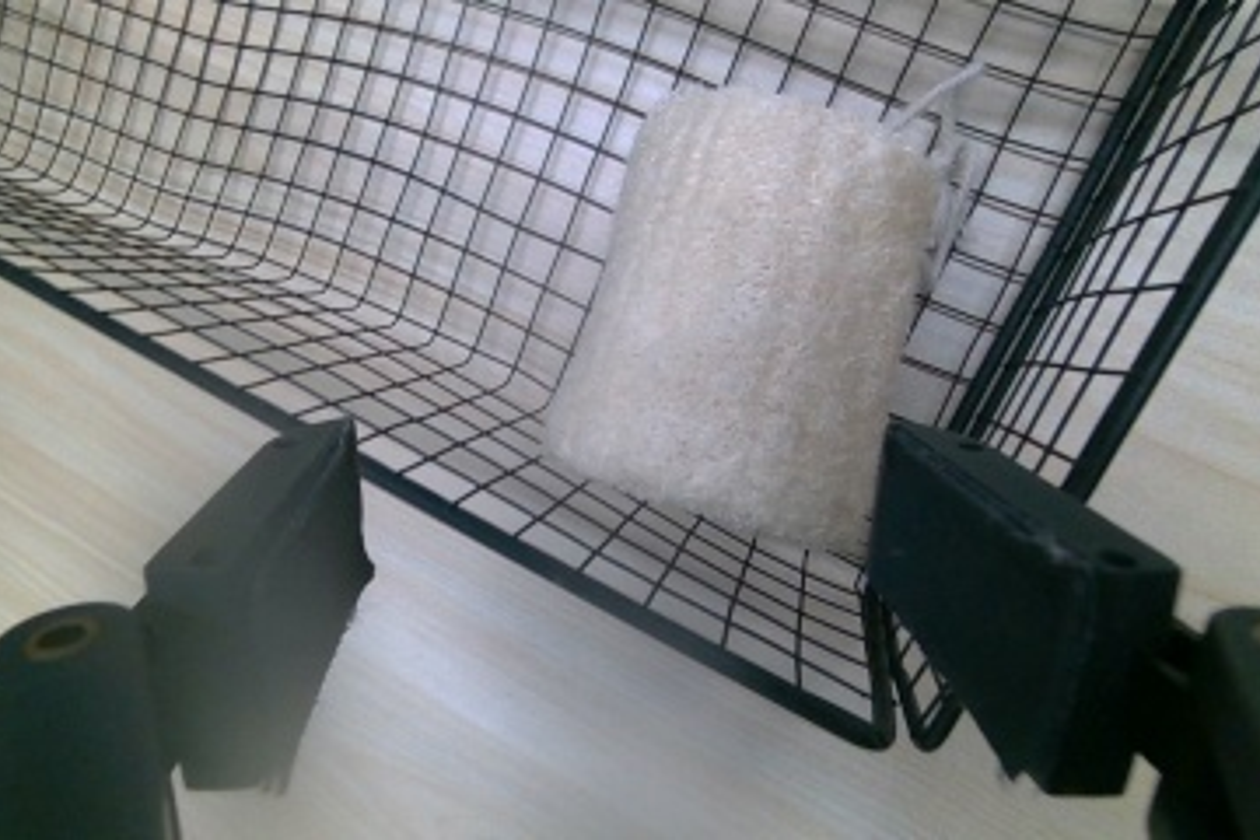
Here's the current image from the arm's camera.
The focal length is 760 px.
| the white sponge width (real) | 0.055 metres. |
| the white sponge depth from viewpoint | 0.131 metres. |
